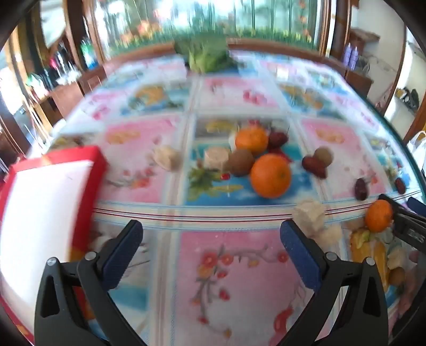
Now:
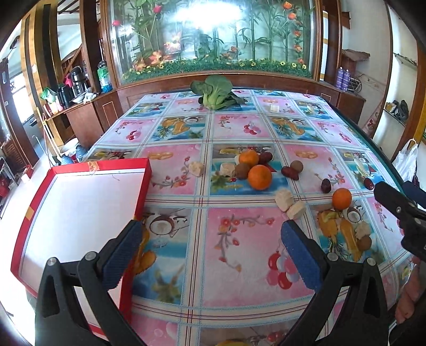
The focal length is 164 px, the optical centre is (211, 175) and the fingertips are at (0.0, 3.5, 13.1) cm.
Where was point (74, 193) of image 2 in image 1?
[24, 199]
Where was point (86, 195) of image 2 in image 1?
[33, 201]
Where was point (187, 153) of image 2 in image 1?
[159, 131]
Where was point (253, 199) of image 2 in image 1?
[257, 215]
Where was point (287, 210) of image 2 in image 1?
[315, 236]
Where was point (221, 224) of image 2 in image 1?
[202, 263]
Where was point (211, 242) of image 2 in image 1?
[185, 292]
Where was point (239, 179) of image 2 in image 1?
[235, 176]
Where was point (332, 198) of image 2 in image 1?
[369, 209]
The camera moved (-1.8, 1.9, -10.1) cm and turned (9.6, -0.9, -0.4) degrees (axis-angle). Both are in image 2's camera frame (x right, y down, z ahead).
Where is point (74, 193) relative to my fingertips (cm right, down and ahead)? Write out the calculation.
Match in image 1: (24, 199)
Lens distortion: too large to triangulate
Depth by eye ~ 22.2 cm
Right of the camera ~ -25.2 cm
Down from the camera ~ 3.4 cm
Offset = (right, down, depth) - fingertips = (-25.2, 3.4, 22.2) - (0.0, 3.5, 13.1) = (-25.2, -0.1, 9.1) cm
Between the fingers? no
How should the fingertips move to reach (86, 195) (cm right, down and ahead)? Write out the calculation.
Match in image 1: (33, 201)
Lens distortion: too large to triangulate
Depth by eye ~ 22.2 cm
Right of the camera ~ -21.6 cm
Down from the camera ~ 3.4 cm
Offset = (right, down, depth) - fingertips = (-21.6, 3.4, 22.2) - (0.0, 3.5, 13.1) = (-21.6, -0.1, 9.1) cm
Between the fingers? no
